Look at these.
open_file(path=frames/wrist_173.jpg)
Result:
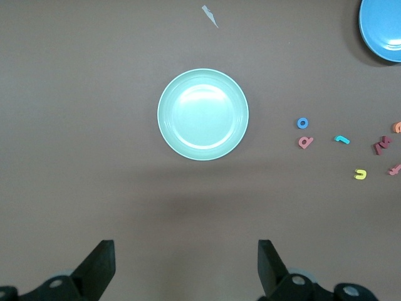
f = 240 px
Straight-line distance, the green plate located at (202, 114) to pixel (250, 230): 12 in.
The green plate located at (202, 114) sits 21 in from the camera.
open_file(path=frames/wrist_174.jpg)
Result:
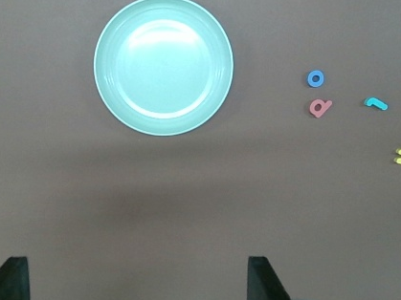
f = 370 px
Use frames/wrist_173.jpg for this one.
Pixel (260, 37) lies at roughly 21 in from the camera.
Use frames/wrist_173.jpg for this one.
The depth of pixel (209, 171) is 23 in.
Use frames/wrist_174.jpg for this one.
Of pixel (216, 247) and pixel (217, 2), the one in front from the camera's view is pixel (217, 2).
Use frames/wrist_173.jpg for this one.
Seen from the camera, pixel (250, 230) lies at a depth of 23 in.
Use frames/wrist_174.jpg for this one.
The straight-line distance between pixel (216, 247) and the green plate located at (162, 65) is 12 in.
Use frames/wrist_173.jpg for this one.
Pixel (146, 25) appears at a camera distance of 21 in.
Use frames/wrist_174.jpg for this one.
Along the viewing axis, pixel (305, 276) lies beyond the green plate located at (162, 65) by 4 in.
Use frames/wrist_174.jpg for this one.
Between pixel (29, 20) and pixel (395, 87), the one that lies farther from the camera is pixel (395, 87).
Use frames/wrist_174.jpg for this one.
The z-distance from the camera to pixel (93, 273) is 24 in.
